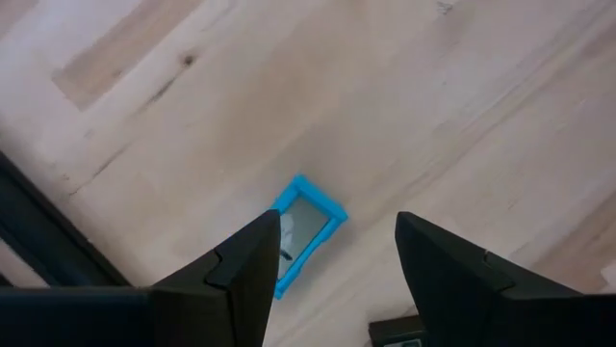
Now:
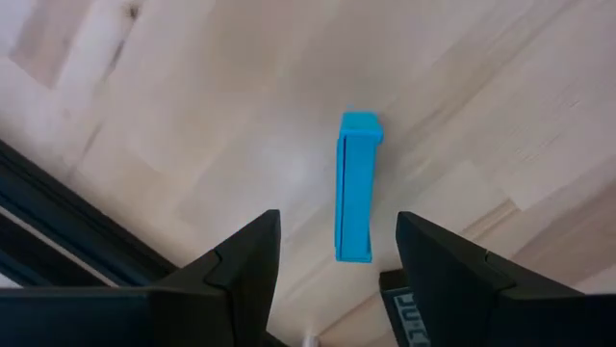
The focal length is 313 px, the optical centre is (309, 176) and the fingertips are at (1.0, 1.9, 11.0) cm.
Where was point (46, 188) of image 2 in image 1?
[37, 206]
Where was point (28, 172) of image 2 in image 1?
[24, 188]
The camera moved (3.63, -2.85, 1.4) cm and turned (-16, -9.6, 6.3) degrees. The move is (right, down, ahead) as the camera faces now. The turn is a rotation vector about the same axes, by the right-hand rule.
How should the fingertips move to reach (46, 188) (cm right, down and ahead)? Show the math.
Same point in image 1: (37, 206)
Lens distortion: small
Without the rotation = (37, 206) rotated by (16, 9.6, -6.3) degrees = (118, 143)
Shift in x = 118 − 46 = 72 px
Pixels from centre = 118 − 309 = -191 px
Depth = (focal length × move right − pixels from centre × move ahead) ÷ shift = (313 × 3.63 − (-191) × 1.4) ÷ 72 = (1136.19 − (-267.4)) ÷ 72 = 1403.59 ÷ 72 = 19.5 cm
Right of the camera ≈ -16.6 cm
Down from the camera ≈ 0.8 cm
Offset = (right, down, depth) − fingertips = (-16.6, 0.8, 19.5) − (1.0, 1.9, 11.0) = (-17.6, -1.1, 8.5) cm
Is that point where the fingertips would close? no
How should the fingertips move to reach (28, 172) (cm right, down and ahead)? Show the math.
Same point in image 1: (24, 188)
Lens distortion: small
Without the rotation = (24, 188) rotated by (16, 9.6, -6.3) degrees = (103, 129)
Shift in x = 103 − 28 = 75 px
Pixels from centre = 103 − 309 = -206 px
Depth = (focal length × move right − pixels from centre × move ahead) ÷ shift = (313 × 3.63 − (-206) × 1.4) ÷ 75 = (1136.19 − (-288.4)) ÷ 75 = 1424.59 ÷ 75 = 19.0 cm
Right of the camera ≈ -17.3 cm
Down from the camera ≈ -0.3 cm
Offset = (right, down, depth) − fingertips = (-17.3, -0.3, 19.0) − (1.0, 1.9, 11.0) = (-18.3, -2.2, 8.0) cm
Is that point where the fingertips would close? no
